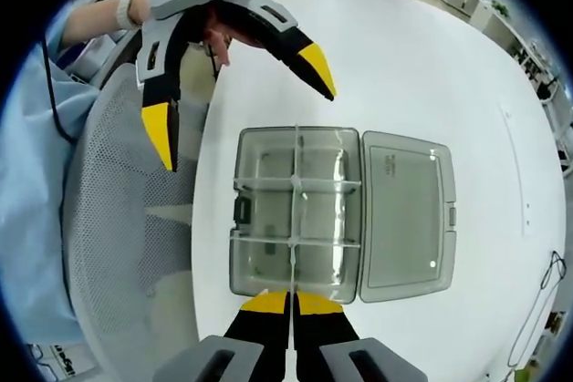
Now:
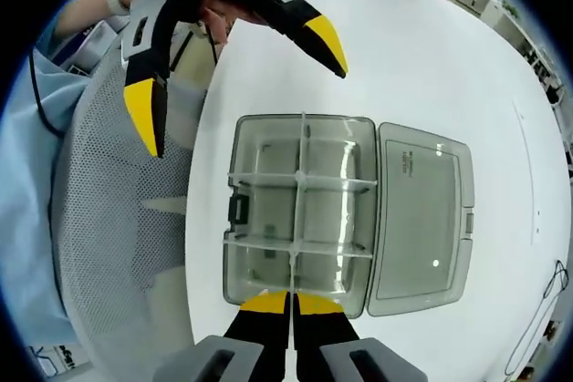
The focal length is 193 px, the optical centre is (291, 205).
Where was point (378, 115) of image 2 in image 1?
[363, 124]
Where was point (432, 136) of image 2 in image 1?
[413, 140]
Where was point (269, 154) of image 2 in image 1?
[268, 161]
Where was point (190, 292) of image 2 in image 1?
[196, 290]
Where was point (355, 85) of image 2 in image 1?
[343, 98]
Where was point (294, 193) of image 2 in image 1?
[290, 196]
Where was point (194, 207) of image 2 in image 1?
[200, 212]
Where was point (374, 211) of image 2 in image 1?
[360, 207]
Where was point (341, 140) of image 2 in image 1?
[333, 148]
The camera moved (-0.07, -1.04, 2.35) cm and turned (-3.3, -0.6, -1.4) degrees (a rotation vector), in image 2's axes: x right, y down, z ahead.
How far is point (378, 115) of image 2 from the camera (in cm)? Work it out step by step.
In image 1: (363, 124)
Lens distortion: too large to triangulate
Estimated depth ≈ 17.7 cm
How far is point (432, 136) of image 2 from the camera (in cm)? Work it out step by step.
In image 1: (413, 140)
Lens distortion: too large to triangulate
Estimated depth ≈ 13.6 cm
